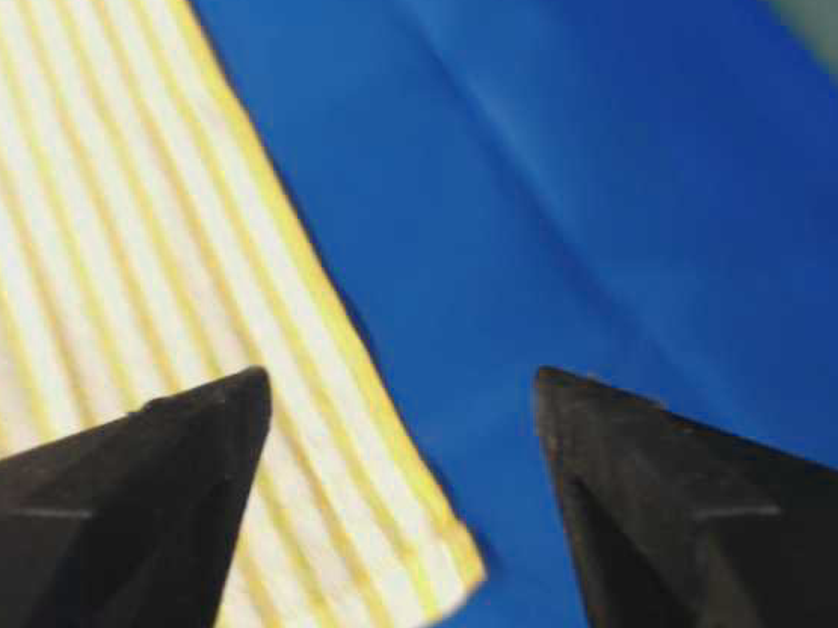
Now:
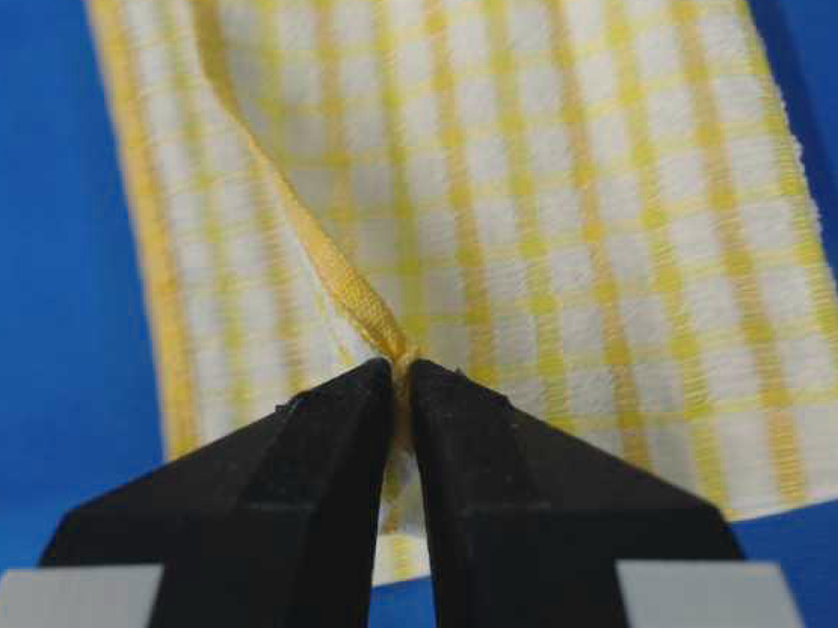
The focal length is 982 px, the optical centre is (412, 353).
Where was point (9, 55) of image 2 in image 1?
out of view
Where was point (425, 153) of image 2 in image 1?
out of view
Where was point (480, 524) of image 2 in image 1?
on the gripper
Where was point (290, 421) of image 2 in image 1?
on the gripper
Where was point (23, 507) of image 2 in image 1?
out of view
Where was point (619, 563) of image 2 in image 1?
on the gripper
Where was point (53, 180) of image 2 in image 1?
out of view
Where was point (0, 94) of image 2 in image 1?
out of view
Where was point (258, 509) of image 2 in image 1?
on the gripper
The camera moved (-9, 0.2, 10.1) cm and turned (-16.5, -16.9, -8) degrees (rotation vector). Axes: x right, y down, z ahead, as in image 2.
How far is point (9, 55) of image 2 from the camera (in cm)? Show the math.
In image 1: out of view, so can't triangulate
Estimated depth ≈ 26.2 cm
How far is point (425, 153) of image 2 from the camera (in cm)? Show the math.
In image 1: out of view, so can't triangulate
Estimated depth ≈ 21.9 cm
